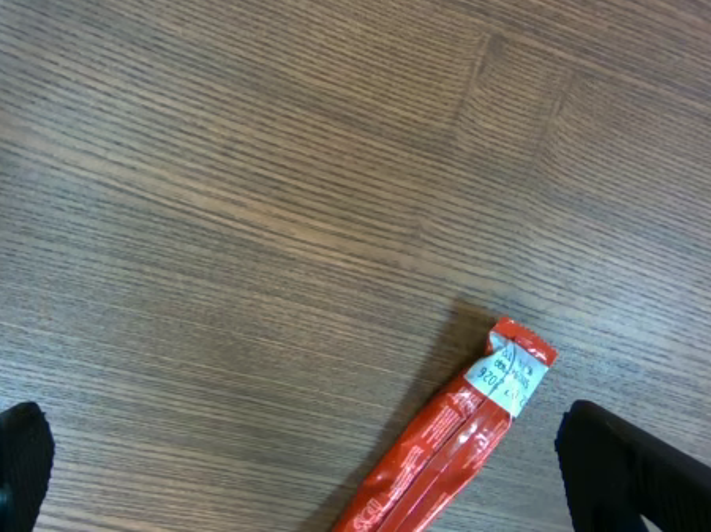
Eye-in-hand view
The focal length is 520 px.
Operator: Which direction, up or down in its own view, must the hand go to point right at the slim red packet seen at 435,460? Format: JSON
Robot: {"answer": "down"}
